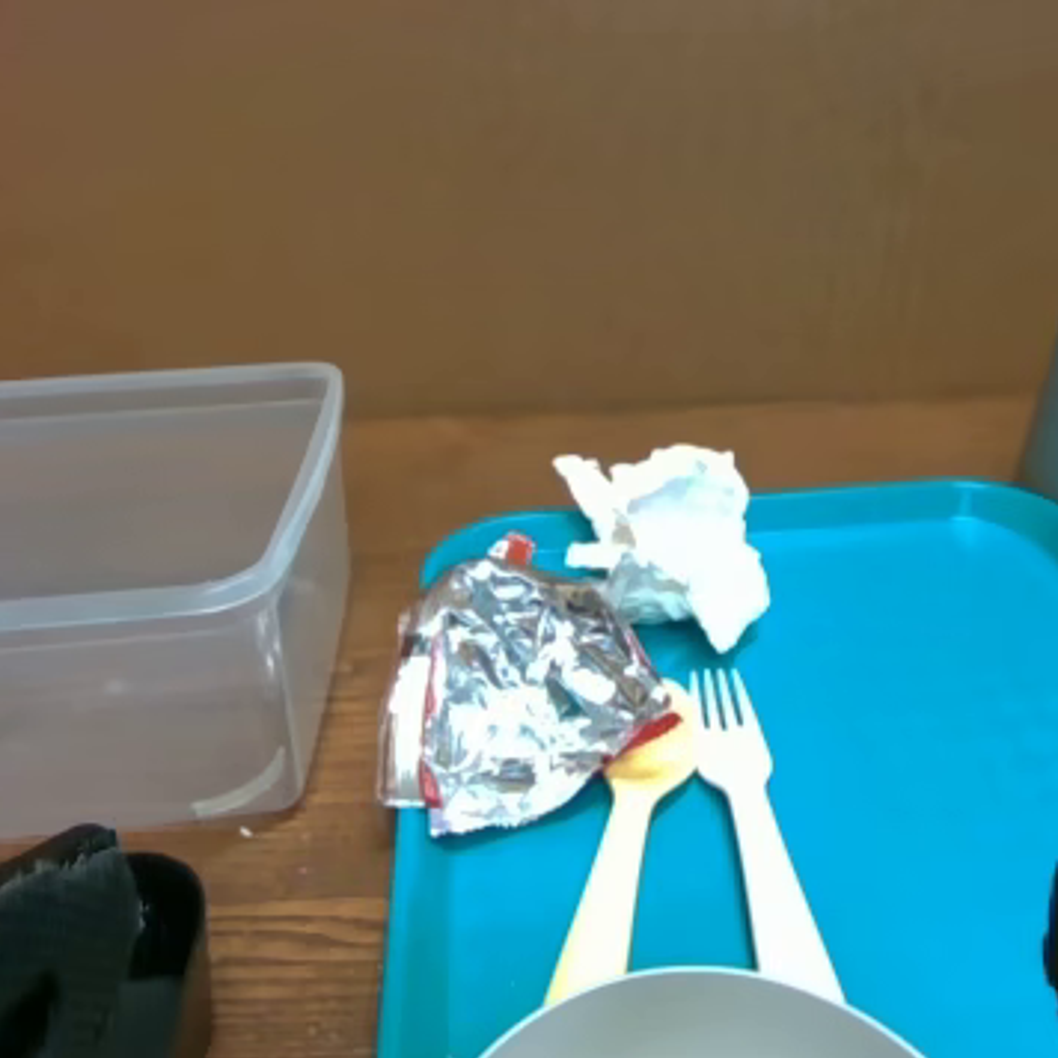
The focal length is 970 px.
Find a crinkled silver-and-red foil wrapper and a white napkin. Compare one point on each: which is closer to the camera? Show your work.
Crinkled silver-and-red foil wrapper: at (527, 693), depth ≈ 31.5 cm
White napkin: at (682, 566), depth ≈ 37.2 cm
Depths: 31.5 < 37.2
Closer to the camera: crinkled silver-and-red foil wrapper
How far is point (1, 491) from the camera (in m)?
0.417
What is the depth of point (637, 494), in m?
0.383
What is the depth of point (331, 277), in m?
0.580
